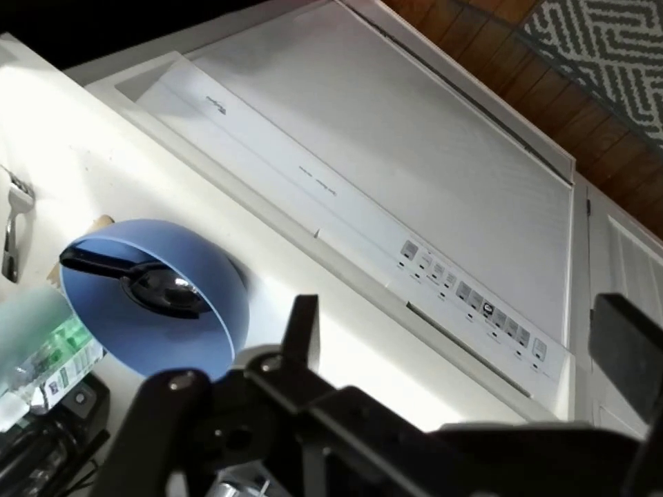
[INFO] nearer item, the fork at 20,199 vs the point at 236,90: the fork at 20,199
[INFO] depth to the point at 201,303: 48.8 cm
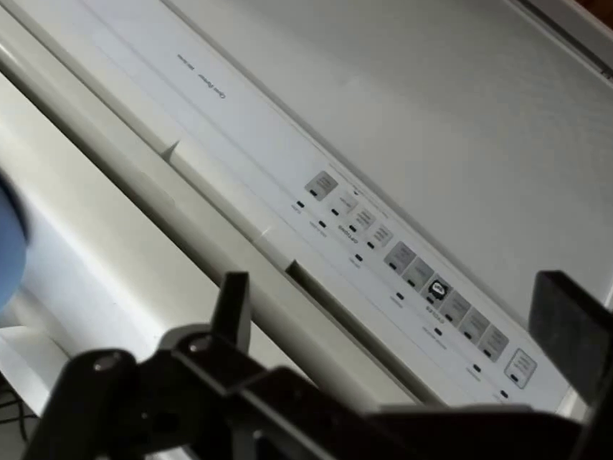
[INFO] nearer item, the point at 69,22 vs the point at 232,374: the point at 232,374
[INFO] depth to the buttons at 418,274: 39.4 cm
